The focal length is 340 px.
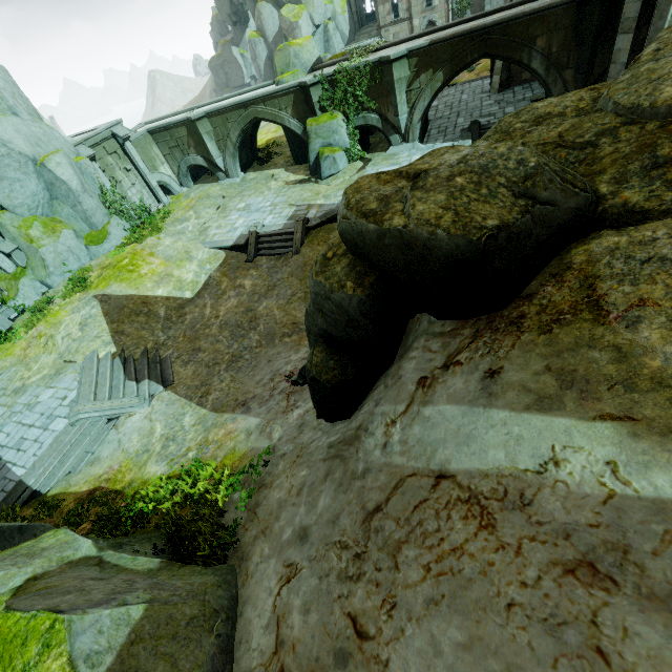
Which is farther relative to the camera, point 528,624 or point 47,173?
point 47,173

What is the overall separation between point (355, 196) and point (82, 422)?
13.4 meters

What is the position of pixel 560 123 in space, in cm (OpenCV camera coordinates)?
(344, -326, 516)

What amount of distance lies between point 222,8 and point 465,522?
8300 centimetres

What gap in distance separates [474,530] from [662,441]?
1.57 meters

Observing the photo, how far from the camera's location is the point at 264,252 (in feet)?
62.4

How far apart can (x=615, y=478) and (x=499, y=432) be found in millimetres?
932

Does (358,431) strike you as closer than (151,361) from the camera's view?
Yes

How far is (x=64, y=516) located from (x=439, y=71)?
25.7 meters

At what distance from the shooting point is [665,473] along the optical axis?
2336 millimetres

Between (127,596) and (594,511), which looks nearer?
(594,511)

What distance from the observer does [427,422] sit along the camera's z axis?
396cm

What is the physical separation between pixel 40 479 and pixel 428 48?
25.9 meters

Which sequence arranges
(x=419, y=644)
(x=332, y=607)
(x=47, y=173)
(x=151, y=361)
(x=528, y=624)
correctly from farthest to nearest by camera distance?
(x=47, y=173) → (x=151, y=361) → (x=332, y=607) → (x=419, y=644) → (x=528, y=624)

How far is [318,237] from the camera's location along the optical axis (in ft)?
59.1

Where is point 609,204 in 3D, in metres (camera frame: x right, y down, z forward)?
(3.17, -1.53, 3.89)

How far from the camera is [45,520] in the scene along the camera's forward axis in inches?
391

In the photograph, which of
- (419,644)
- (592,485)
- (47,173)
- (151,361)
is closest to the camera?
(592,485)

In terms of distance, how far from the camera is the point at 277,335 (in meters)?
14.8

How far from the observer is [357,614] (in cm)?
334

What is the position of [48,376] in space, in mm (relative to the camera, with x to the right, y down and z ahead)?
(-13021, 1833, 15234)

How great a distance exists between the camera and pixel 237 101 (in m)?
22.7

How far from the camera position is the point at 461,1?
41.5m
